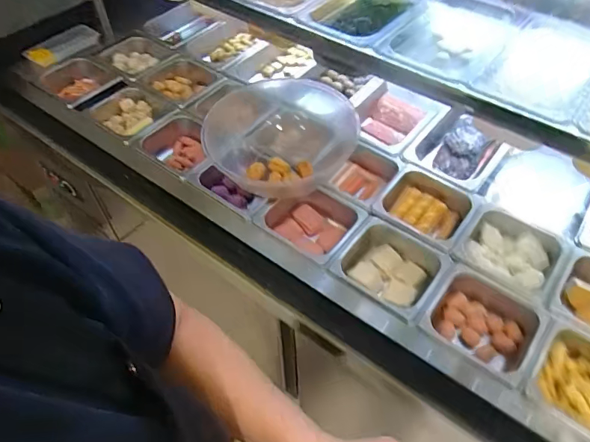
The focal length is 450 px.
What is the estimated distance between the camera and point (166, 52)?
49.12 inches

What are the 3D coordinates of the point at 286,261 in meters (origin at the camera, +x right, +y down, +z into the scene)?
(-0.014, 0.073, 0.809)

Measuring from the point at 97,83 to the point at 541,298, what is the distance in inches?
44.95

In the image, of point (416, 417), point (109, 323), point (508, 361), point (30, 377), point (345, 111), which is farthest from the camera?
point (345, 111)

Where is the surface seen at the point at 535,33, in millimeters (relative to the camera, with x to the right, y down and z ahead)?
(503, -392, 924)

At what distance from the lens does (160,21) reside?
4.690ft

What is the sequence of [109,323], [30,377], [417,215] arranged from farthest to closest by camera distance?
[417,215], [109,323], [30,377]

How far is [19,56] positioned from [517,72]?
3.986ft

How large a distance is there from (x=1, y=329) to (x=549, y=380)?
2.566ft

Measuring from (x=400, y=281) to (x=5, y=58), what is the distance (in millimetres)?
1110

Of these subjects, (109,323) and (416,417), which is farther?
(416,417)

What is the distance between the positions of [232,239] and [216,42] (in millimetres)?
828

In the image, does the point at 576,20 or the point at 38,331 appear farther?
the point at 576,20

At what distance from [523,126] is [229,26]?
92.3cm

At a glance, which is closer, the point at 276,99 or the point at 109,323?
the point at 109,323

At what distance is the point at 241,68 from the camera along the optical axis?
1.236m

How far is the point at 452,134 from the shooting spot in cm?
106.8

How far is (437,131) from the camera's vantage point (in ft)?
3.509

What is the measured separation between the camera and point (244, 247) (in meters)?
0.832

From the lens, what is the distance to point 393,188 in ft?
3.081

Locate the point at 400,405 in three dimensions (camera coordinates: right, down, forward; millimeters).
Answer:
(165, 289, 700)

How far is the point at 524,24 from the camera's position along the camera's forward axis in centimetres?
92.2

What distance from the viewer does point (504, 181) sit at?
3.848 ft
